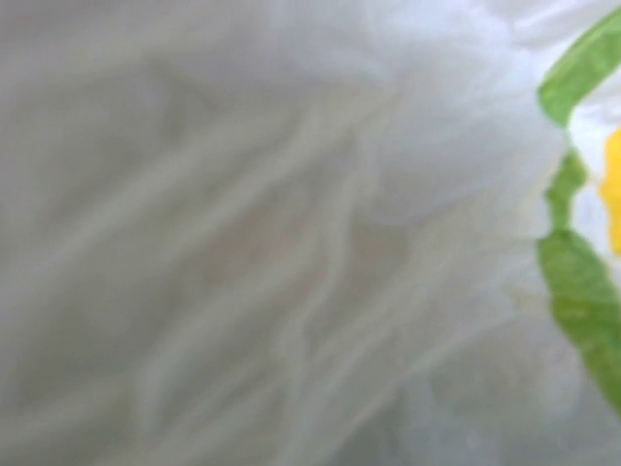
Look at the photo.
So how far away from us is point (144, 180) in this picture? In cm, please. approximately 17.8cm
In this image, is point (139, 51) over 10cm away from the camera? yes
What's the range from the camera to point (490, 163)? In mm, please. approximately 240mm
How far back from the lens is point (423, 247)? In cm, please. approximately 20.8cm
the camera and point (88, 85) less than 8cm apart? no
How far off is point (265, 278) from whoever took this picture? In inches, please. approximately 7.1in
